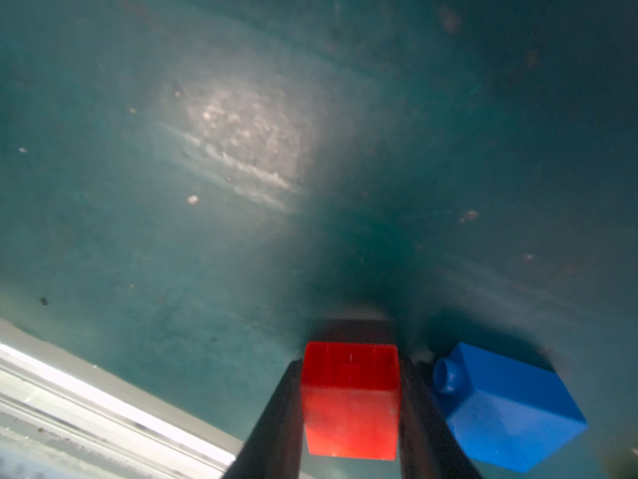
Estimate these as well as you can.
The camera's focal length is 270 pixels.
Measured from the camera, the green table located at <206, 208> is 3 inches away.
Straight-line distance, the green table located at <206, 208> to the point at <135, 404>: 4 inches.
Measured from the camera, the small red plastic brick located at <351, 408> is 3 inches away.
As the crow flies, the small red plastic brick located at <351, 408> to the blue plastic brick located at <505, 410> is 2 inches.
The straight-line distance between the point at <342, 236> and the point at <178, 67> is 2 inches.
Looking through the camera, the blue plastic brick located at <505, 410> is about 3 inches away.
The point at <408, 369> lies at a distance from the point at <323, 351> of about 1 inch.
